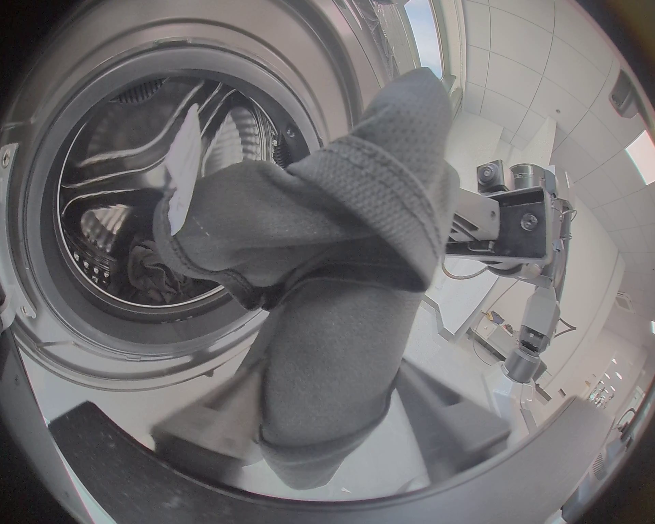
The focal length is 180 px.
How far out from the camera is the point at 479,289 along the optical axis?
4.904ft

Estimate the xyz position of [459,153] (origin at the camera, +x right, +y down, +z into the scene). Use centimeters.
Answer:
(176.0, -143.6, 177.0)

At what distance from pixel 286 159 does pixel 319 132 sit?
2.37 inches

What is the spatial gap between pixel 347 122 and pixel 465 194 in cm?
16.6

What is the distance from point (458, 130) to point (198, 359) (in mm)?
3204

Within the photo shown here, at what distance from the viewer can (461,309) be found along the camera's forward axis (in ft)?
5.246

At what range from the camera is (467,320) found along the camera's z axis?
148.2 cm

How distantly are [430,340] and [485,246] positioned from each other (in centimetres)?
173.9

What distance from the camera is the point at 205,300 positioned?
25.9 centimetres

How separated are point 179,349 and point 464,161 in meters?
2.925

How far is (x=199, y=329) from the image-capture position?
0.213 m

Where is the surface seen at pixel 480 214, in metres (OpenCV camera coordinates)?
(0.102, -0.031, 0.092)

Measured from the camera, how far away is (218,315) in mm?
248

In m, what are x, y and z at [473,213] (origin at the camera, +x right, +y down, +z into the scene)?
(0.095, -0.031, 0.092)

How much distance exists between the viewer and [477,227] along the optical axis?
9.4 centimetres

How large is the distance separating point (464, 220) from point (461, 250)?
0.041 meters

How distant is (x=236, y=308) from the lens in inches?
10.40

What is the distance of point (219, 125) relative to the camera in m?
0.286
